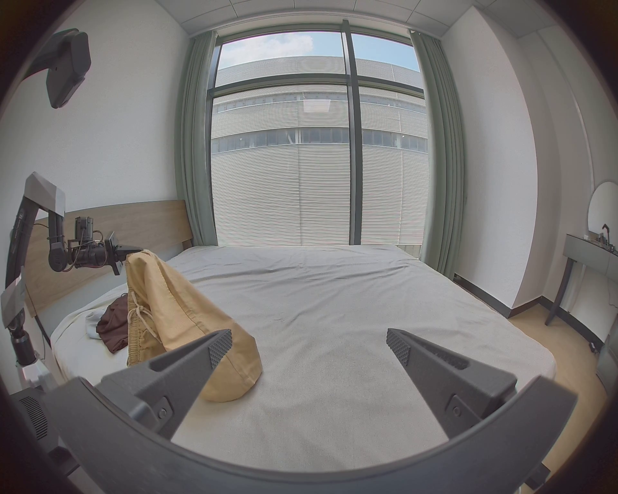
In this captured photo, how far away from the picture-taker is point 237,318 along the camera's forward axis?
1.767ft

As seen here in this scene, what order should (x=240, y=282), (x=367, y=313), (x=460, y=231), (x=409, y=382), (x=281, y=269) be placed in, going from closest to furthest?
(x=409, y=382) < (x=367, y=313) < (x=240, y=282) < (x=281, y=269) < (x=460, y=231)

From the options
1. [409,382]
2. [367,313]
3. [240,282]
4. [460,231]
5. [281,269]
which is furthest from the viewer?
[460,231]

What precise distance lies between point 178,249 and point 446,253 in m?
2.52

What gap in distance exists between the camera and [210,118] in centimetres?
130.9

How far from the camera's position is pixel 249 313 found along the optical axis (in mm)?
569

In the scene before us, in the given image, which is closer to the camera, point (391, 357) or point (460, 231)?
point (391, 357)

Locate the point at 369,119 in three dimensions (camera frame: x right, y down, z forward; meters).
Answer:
(0.542, -1.146, 1.228)

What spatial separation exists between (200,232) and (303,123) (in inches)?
56.02

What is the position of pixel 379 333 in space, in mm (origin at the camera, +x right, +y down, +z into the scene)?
(211, 259, 443)

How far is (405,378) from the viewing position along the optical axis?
11.31 inches

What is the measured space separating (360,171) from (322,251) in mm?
763

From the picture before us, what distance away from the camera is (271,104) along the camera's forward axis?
4.193ft

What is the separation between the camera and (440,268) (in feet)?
4.49

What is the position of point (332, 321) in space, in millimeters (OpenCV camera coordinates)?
(77, 246, 522)

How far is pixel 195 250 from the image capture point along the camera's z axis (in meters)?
1.34

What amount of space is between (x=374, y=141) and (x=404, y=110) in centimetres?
49.2

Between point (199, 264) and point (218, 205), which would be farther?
point (218, 205)

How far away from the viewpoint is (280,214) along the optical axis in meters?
1.55

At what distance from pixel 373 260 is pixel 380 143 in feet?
3.48

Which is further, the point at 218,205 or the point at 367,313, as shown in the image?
the point at 218,205

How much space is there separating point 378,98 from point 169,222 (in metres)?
2.19

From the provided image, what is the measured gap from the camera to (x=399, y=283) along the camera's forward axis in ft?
2.45
